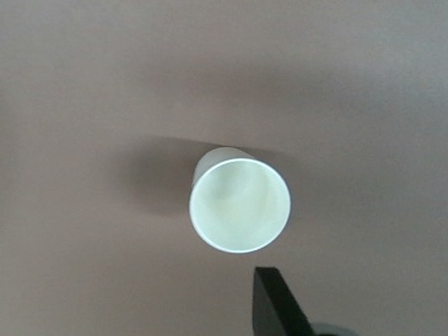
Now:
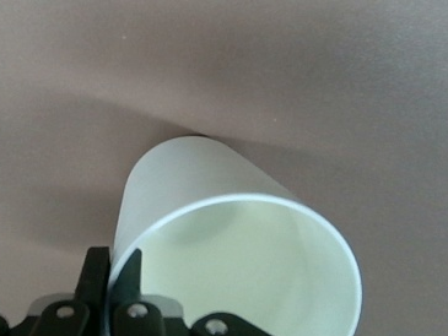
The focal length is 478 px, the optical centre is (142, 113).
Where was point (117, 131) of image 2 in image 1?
[179, 149]
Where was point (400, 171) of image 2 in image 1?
[318, 151]
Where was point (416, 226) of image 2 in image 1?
[332, 178]
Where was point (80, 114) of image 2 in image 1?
[161, 142]
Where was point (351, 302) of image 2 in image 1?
[285, 196]
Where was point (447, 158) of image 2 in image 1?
[339, 142]
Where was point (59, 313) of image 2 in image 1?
on the gripper
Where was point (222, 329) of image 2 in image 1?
on the gripper
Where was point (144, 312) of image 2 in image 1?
on the gripper
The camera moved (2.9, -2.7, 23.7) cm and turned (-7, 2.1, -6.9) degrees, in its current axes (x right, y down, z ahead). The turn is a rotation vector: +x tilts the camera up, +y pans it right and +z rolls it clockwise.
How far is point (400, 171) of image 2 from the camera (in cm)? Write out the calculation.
Match in image 1: (318, 151)
Lens distortion: small
Corrected for the turn = (318, 151) rotated by (7, -2.1, 6.9) degrees = (295, 112)
Shift in x = 295 - 400 = -105 px
Pixels from centre = 295 - 142 = 153 px
Depth = (focal length * move right - pixels from centre * move ahead) / shift = (478 * 2.9 - 153 * 23.7) / (-105) = (1386.2 - 3626.1) / (-105) = -2239.9 / (-105) = 21.3 cm
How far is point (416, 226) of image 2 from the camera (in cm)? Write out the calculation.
Match in image 1: (332, 178)
Lens distortion: small
Corrected for the turn = (332, 178) rotated by (7, -2.1, 6.9) degrees = (304, 140)
Shift in x = 304 - 416 = -112 px
Pixels from centre = 304 - 142 = 162 px
Depth = (focal length * move right - pixels from centre * move ahead) / shift = (478 * 2.9 - 162 * 23.7) / (-112) = (1386.2 - 3839.4) / (-112) = -2453.2 / (-112) = 21.9 cm
